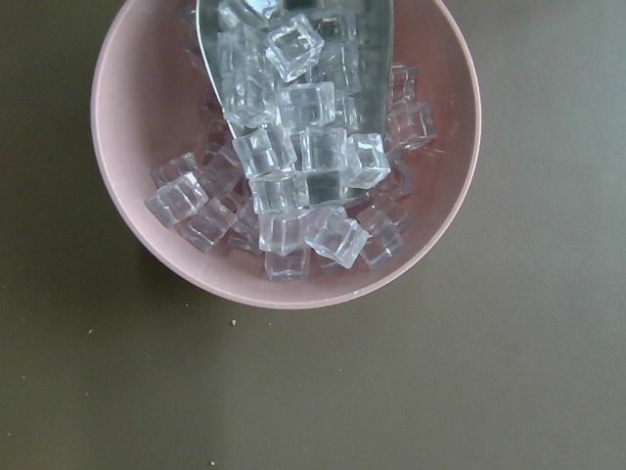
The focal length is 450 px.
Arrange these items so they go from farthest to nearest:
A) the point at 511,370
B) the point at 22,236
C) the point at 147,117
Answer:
1. the point at 511,370
2. the point at 22,236
3. the point at 147,117

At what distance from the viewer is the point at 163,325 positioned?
317 millimetres

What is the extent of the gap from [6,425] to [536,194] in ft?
1.35

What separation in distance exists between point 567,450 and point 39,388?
385 mm

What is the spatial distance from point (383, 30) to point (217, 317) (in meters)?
0.21

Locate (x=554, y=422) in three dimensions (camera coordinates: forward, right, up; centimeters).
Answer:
(33.8, 18.0, -14.2)

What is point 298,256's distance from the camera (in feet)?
0.87

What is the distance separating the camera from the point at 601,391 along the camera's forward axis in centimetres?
34.2

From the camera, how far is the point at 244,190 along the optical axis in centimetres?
27.3

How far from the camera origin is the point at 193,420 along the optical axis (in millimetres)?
317

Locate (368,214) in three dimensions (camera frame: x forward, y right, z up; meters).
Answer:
(0.273, 0.033, 0.011)

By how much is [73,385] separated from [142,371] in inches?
1.85

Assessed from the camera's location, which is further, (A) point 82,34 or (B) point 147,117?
(A) point 82,34

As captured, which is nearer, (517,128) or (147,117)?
(147,117)

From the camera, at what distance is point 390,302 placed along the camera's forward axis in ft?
1.08

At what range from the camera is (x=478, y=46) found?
1.119ft

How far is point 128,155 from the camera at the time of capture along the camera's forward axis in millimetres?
247

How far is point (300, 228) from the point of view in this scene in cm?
24.6

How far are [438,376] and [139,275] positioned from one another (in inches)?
8.95

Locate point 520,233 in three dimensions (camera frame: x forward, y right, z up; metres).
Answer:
(0.340, 0.155, 0.000)

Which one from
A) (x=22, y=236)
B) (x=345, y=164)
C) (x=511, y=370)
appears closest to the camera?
(x=345, y=164)

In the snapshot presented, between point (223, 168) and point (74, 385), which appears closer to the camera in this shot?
point (223, 168)

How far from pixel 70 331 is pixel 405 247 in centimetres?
23.5
